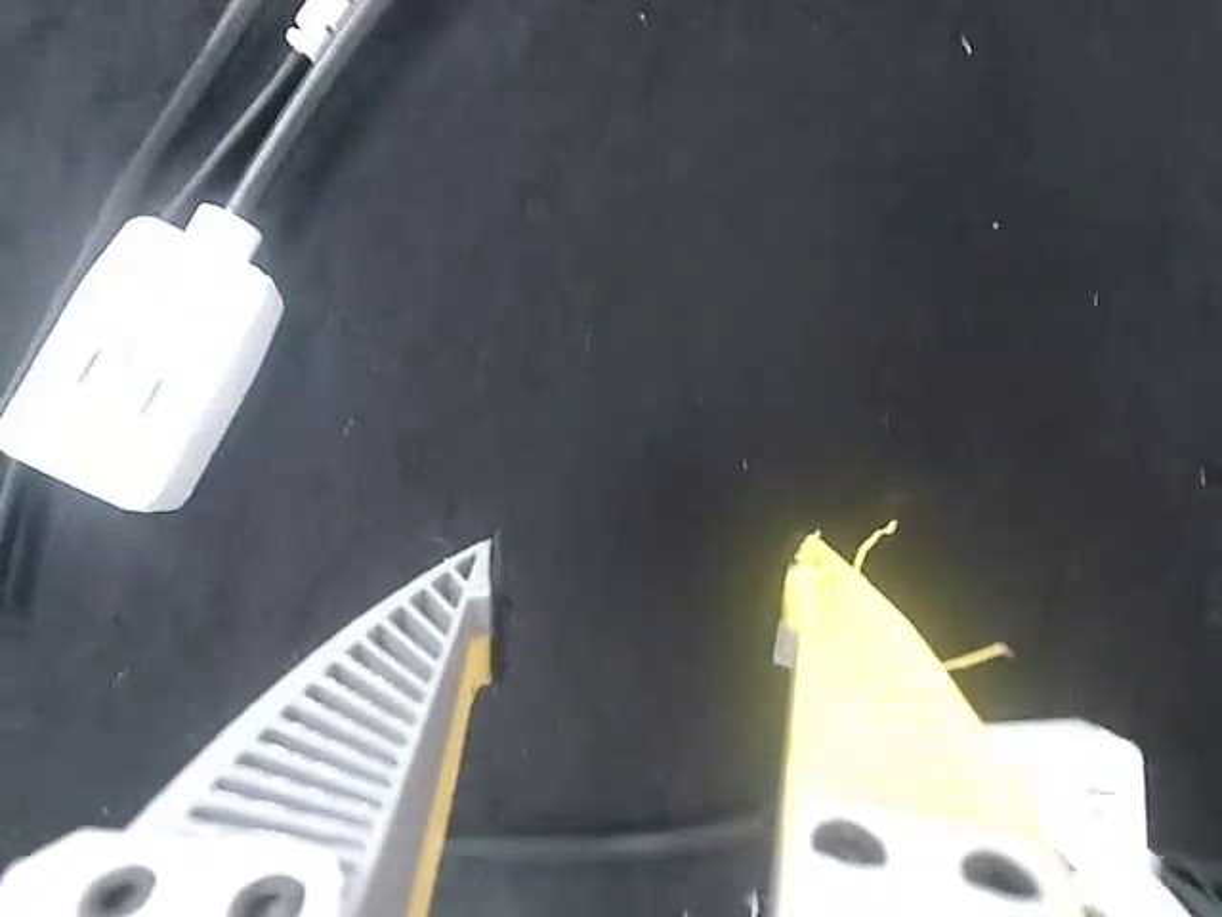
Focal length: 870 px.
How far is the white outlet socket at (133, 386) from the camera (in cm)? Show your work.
Actual size ≈ 6.0 cm
Opposite edges: (77, 488), (229, 214)
Apparent size = √((229 − 77)² + (488 − 214)²) = 313 px
Depth = focal length × actual size / apparent size = 870 × 6.0 / 313 = 16.7 cm
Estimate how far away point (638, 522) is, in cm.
18.3
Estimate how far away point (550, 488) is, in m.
0.182
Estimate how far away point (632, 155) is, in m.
0.191
